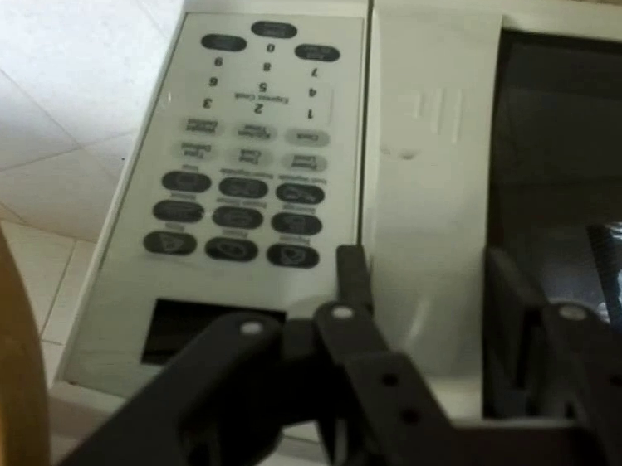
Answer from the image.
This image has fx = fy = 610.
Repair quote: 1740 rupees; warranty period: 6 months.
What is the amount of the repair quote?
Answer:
1740 rupees
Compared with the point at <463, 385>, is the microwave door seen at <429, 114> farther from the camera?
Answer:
Yes
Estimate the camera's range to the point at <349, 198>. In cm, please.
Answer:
20.3 cm
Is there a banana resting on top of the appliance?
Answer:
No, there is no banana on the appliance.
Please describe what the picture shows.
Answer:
The picture shows a white microwave oven that appears upside down, with its button panel and part of its door visible behind dark gripper fingers, and pale tiles at the left.
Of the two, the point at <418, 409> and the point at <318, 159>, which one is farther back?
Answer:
The point at <318, 159>
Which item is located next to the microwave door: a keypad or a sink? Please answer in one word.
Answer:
Keypad
